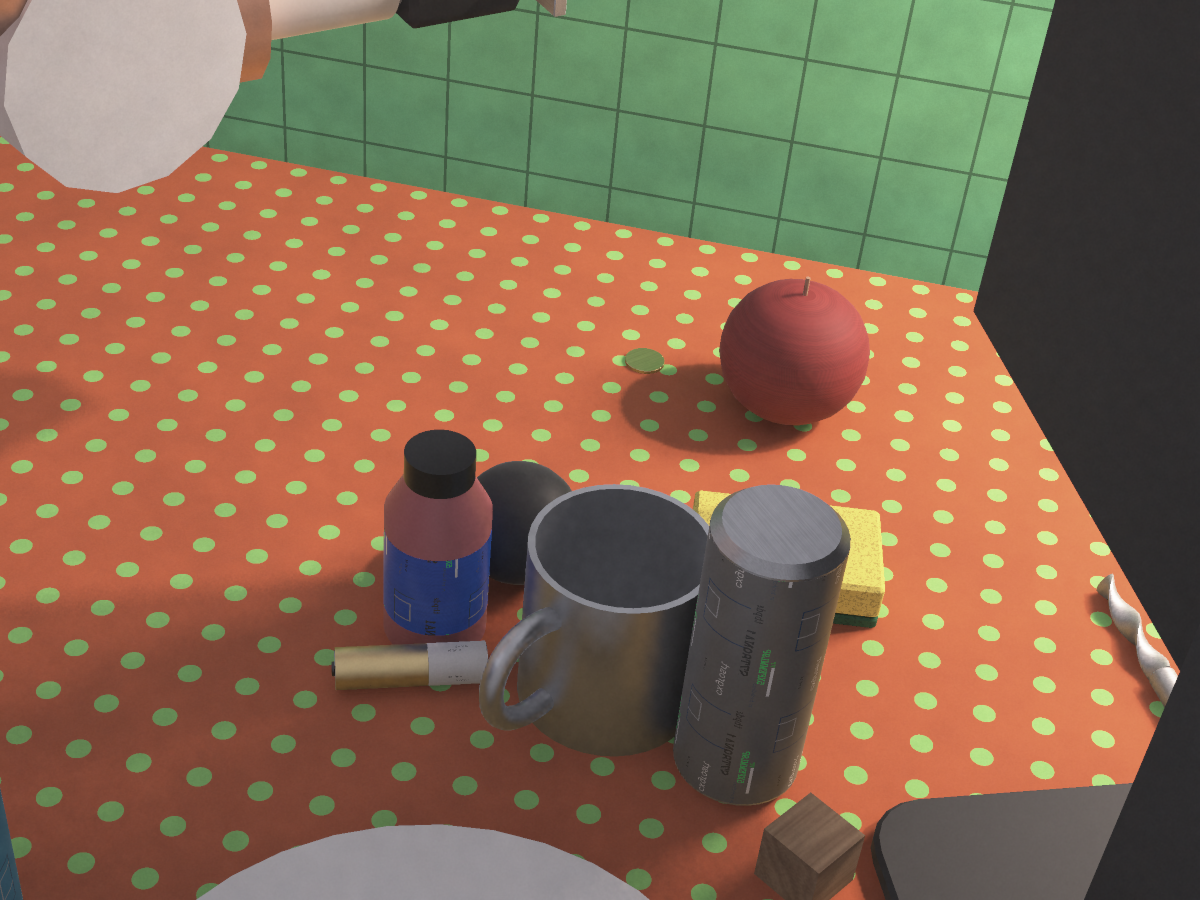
What distance is the coin at x=644, y=360 from the camera at, in cm?

94.2 cm.

please estimate depth for the block at x=809, y=852
I need it in cm.

65.5 cm.

Pick the farther one: the point at x=819, y=674 or the point at x=819, y=215.

The point at x=819, y=215.

How far does the camera sit from the can at x=758, y=641, in cm?

64.2 cm.

What depth does the camera see the battery at x=409, y=665 at, in cm?

73.0 cm.

Compute the depth of the point at x=809, y=628 in camera coordinates. I need it in cm.

64.2 cm.

what depth is the point at x=601, y=820 at
I need it in cm.

69.4 cm.

Let me know the depth of the point at x=221, y=889. I need it in cm.

62.9 cm.

